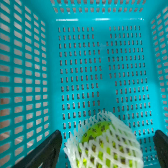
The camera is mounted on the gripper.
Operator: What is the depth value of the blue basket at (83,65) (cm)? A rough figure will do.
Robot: 18 cm
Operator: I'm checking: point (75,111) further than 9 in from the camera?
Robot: no
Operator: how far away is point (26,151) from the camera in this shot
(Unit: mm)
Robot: 133 mm
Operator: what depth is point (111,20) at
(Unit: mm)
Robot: 180 mm
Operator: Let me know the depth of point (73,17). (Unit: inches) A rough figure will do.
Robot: 7 in
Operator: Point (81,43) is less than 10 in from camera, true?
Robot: yes
